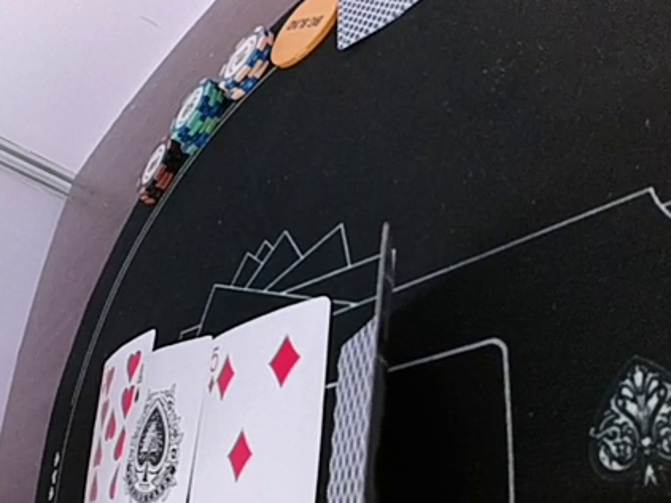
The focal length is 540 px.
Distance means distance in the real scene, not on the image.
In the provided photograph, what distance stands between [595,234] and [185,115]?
0.811 feet

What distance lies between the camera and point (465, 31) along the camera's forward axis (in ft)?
0.505

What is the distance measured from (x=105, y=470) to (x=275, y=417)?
12.7 cm

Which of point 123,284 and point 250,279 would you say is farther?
point 123,284

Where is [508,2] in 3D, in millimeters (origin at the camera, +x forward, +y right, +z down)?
(144, 51, -75)

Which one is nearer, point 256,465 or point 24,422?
point 256,465

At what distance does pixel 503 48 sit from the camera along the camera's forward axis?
137 mm

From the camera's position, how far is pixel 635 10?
10.8 centimetres

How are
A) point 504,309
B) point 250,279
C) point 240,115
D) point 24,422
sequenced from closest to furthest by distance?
point 504,309 < point 250,279 < point 240,115 < point 24,422

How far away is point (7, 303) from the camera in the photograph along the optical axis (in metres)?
0.592

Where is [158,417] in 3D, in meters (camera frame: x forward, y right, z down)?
(0.192, -0.068, 0.063)

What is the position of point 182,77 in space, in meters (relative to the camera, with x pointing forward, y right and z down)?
(0.416, -0.125, -0.143)

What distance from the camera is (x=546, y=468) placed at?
0.083 metres

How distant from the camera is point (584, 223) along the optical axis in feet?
0.323

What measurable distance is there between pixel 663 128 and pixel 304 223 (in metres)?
0.111

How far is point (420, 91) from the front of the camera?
0.516ft

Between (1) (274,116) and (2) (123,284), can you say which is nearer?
(1) (274,116)

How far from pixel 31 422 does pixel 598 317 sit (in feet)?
1.409

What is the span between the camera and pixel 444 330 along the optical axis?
0.114 metres

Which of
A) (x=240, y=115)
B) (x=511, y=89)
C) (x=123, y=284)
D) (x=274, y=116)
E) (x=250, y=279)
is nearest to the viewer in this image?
(x=511, y=89)

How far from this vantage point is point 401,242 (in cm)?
13.6

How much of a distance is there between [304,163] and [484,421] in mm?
120

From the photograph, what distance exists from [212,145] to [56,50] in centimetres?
41.9
